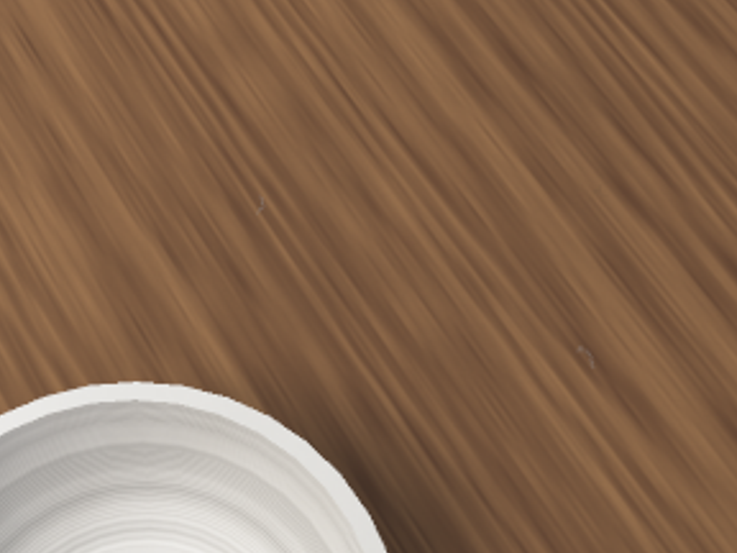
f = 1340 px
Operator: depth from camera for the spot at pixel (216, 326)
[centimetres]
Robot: 23.7 cm
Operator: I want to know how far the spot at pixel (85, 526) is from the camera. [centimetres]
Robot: 21.5 cm
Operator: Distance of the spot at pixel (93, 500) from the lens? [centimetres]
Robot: 21.4 cm
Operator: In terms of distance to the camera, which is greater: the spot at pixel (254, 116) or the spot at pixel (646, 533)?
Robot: the spot at pixel (254, 116)
